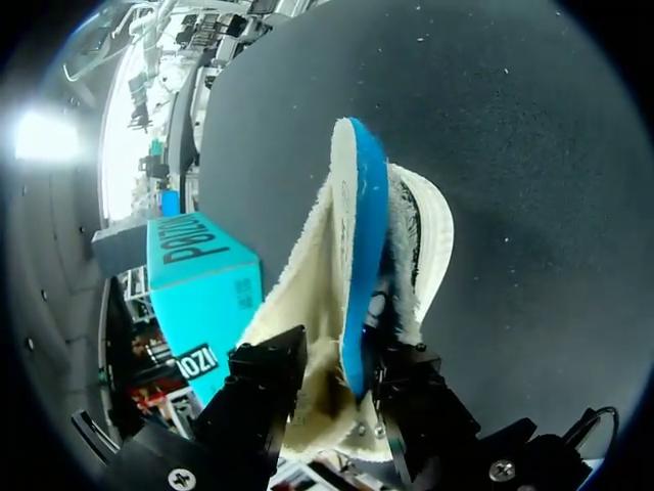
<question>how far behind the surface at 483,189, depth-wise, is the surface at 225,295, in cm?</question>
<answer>15.2 cm</answer>
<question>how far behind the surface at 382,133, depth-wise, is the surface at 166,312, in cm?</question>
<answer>5.5 cm</answer>
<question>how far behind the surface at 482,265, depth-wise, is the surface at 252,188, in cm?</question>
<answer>16.0 cm</answer>
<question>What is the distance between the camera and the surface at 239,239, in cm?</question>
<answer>32.2 cm</answer>
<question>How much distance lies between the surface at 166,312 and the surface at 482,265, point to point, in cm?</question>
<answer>30.0 cm</answer>
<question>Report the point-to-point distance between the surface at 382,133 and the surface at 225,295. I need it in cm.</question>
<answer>25.1 cm</answer>
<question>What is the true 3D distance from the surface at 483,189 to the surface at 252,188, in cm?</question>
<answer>26.1 cm</answer>
